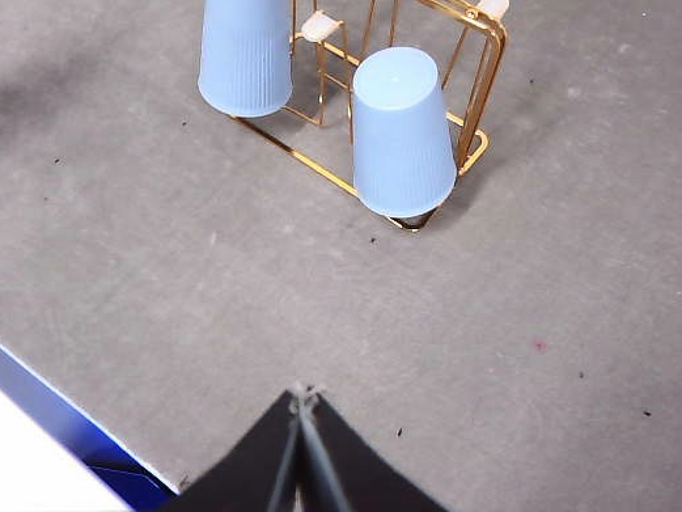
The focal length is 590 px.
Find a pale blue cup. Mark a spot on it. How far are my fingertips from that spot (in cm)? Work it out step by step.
Where the fingertips would meet: pixel (305, 404), depth ≈ 13.4 cm
Pale blue cup: pixel (245, 81), depth ≈ 45.8 cm
Ahead = object depth − fingertip depth = 45.8 − 13.4 = 32.4 cm
Right of the fingertips ≈ -4.7 cm
Down from the fingertips ≈ -18.8 cm
Distance = √(ahead² + right² + down²) = √(32.4² + (-4.7)² + (-18.8)²) = 37.8 cm
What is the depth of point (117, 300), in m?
0.484
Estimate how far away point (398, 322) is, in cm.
47.5
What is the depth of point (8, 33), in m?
0.605
